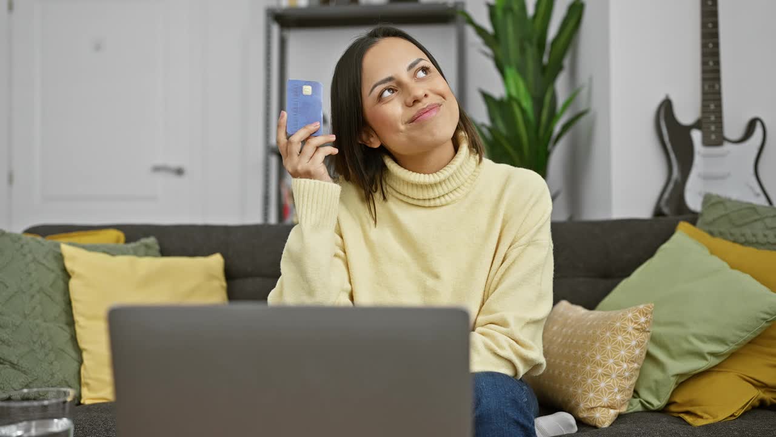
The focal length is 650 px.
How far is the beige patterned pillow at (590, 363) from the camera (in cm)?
142.6
